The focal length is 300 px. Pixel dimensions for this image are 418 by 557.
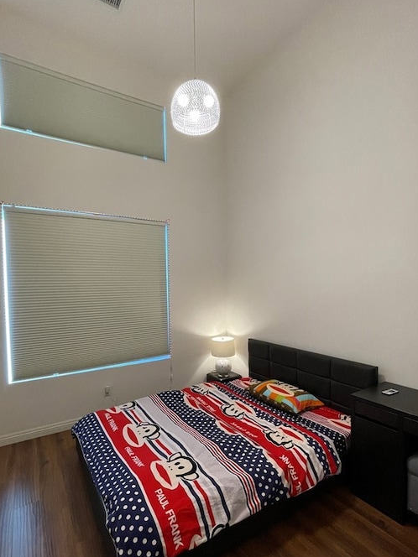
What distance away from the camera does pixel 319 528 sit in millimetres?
1737

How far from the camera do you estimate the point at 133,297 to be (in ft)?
11.2

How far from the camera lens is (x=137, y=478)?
1.58 m

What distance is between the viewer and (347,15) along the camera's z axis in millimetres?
2644

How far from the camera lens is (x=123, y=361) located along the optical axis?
3337mm

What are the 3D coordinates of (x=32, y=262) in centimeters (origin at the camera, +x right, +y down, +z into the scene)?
(-171, -14, 283)

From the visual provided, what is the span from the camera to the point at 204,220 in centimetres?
392

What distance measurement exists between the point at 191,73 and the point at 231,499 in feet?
13.8

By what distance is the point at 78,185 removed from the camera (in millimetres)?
3079

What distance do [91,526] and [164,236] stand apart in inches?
110

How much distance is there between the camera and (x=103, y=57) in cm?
330

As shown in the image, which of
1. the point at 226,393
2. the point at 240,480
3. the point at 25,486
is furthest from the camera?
the point at 226,393

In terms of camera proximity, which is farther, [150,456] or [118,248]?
[118,248]

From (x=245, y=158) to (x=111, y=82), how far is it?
5.62 ft

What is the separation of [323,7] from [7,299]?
3884 millimetres

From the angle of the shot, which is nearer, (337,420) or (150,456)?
(150,456)

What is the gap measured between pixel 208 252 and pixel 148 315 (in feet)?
3.77

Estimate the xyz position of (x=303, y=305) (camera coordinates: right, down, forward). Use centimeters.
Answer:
(95, 29, 303)

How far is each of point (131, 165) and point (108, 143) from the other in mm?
325

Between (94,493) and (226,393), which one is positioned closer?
(94,493)

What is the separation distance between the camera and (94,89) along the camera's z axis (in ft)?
10.8

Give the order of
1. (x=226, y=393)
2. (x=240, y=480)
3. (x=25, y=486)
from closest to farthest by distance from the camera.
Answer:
(x=240, y=480) → (x=25, y=486) → (x=226, y=393)

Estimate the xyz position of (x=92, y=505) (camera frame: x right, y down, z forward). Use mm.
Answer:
(-753, 1474, 1807)
